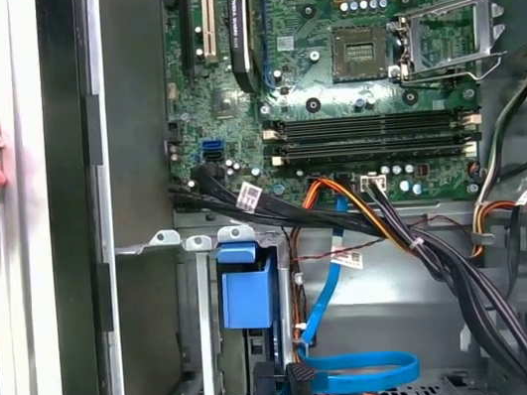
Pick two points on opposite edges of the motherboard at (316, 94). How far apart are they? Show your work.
Physical size: about 24.6 cm
Opposite edges: (167, 94), (478, 94)
Size in pixels = 478 - 167 = 311 px
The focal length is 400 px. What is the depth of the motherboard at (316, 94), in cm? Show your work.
Distance from the camera = focal length * physical size / size in pixels = 400 * 24.6 / 311 = 31.6 cm
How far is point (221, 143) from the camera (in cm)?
31.7
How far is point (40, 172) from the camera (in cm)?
36.5
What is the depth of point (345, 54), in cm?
31.0
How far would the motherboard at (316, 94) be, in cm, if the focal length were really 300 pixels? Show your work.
Distance from the camera = focal length * physical size / size in pixels = 300 * 24.6 / 311 = 23.7 cm
